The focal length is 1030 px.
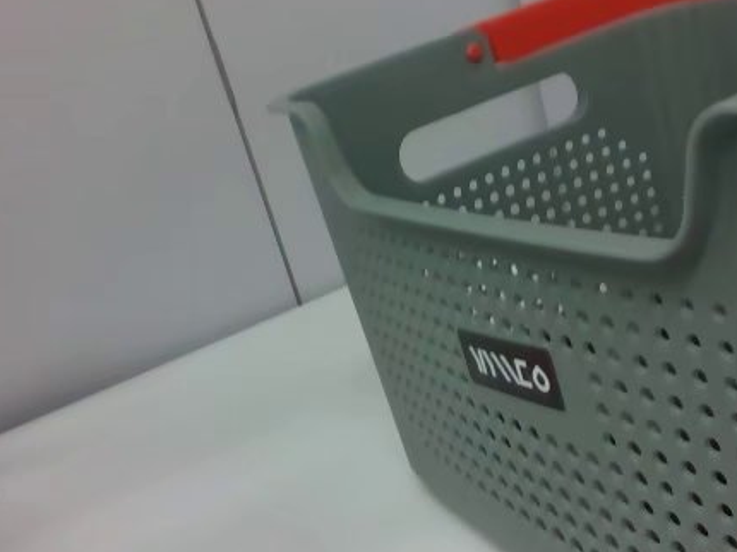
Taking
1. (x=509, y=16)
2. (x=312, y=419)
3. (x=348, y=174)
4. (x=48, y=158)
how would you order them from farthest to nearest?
(x=48, y=158) → (x=312, y=419) → (x=509, y=16) → (x=348, y=174)

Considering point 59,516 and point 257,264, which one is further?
point 257,264

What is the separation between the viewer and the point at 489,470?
0.400 m

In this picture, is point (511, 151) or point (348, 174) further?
point (511, 151)

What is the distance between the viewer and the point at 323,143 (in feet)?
1.332

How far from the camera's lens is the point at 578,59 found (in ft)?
1.772

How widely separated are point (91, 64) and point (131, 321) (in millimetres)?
188

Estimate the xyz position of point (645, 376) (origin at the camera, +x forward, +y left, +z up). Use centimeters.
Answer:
(28.4, -7.6, -2.8)

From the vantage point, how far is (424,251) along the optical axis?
370mm

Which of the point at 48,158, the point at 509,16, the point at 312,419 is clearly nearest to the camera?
the point at 509,16

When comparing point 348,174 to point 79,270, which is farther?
point 79,270

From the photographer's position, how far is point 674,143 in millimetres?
562

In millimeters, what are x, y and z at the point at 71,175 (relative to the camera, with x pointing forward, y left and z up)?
(747, 210, 71)

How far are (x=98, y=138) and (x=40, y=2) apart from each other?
9.6 cm

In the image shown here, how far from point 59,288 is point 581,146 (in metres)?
0.404

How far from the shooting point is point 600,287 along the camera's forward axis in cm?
28.6

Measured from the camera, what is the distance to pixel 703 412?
0.271 meters

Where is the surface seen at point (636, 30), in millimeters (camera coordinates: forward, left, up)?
(542, -139, 127)

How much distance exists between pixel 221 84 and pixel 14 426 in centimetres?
29.3

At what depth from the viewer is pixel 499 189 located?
0.535m

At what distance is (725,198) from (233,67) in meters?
0.589

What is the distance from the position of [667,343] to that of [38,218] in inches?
22.43

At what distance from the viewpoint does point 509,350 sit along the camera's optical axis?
0.343m
